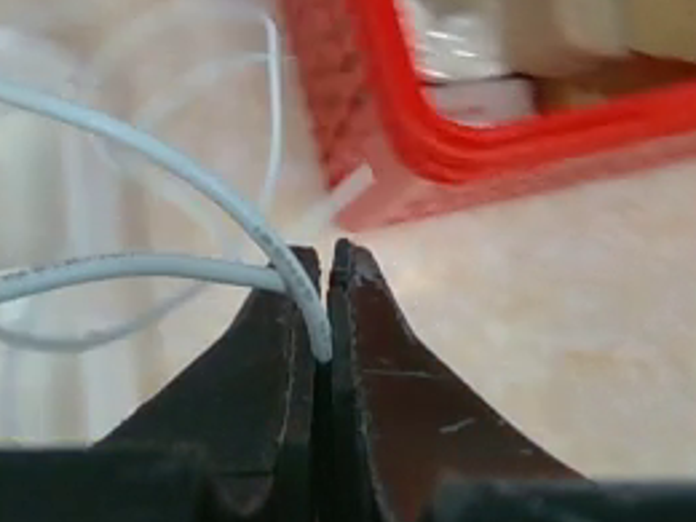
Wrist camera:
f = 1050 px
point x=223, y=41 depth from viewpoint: 558 mm
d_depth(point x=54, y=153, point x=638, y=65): 77 mm
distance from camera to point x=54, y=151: 523 mm
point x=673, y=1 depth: 440 mm
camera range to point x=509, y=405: 548 mm
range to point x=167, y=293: 519 mm
